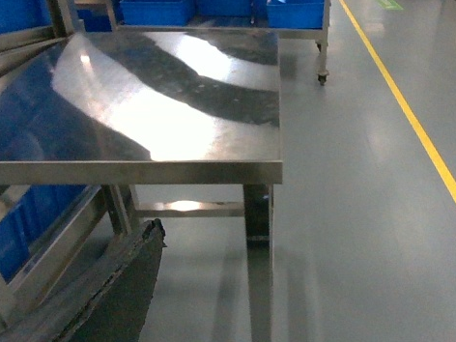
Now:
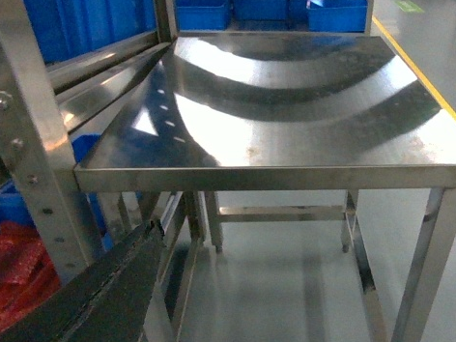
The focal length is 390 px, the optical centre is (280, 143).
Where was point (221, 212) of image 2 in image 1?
[140, 207]
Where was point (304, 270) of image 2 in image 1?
[224, 265]
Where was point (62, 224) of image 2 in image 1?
out of view
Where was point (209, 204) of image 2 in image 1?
[126, 199]
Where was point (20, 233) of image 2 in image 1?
out of view
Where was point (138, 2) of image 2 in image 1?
out of view
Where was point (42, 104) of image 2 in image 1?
out of view
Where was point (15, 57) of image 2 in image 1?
out of view
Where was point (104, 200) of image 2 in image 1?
out of view
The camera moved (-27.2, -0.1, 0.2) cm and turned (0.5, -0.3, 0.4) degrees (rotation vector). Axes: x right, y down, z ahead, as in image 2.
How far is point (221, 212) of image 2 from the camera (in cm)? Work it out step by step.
Same point in image 1: (140, 207)
Lens distortion: small
With the camera's turn undone = (140, 207) rotated by (-0.5, 0.3, -0.4) degrees = (143, 211)
Disparity in x = 143 - 221 = -78 px
Pixels from centre = 143 - 280 = -137 px
Depth = (focal length * move right - pixels from centre * move ahead) / disparity = (390 * (-27.2) - (-137) * 0.2) / (-78) = (-10608 - (-27.4)) / (-78) = -10580.6 / (-78) = 135.6 cm
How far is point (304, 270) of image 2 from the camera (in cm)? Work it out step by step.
Same point in image 1: (224, 265)
Lens distortion: small
With the camera's turn undone = (224, 265) rotated by (-0.5, 0.3, -0.4) degrees = (227, 269)
Disparity in x = 227 - 304 = -77 px
Pixels from centre = 227 - 280 = -53 px
Depth = (focal length * move right - pixels from centre * move ahead) / disparity = (390 * (-27.2) - (-53) * 0.2) / (-77) = (-10608 - (-10.6)) / (-77) = -10597.4 / (-77) = 137.6 cm
